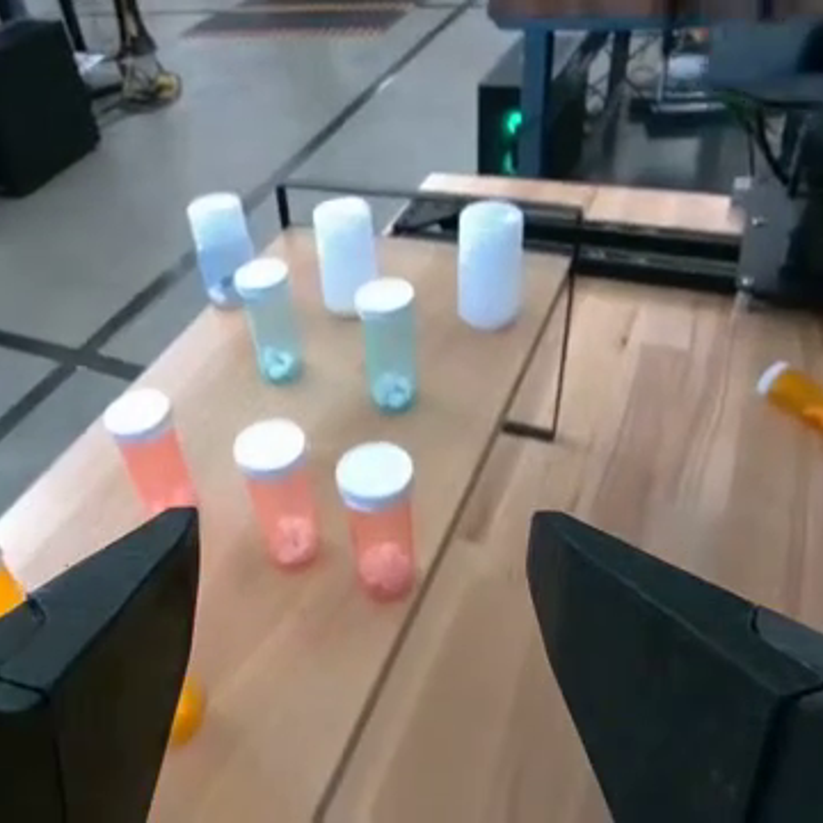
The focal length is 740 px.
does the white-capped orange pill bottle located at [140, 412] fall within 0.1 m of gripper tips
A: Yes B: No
B
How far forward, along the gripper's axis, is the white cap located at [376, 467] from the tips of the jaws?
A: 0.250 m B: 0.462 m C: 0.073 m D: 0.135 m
D
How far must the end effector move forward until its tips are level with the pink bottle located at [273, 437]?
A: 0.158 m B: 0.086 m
A
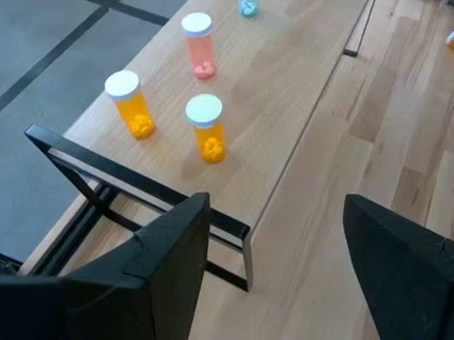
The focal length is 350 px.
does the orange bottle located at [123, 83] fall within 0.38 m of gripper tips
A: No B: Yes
B
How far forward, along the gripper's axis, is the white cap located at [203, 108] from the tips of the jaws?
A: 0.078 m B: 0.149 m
B
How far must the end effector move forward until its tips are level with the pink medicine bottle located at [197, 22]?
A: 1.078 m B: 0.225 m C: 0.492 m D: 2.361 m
B
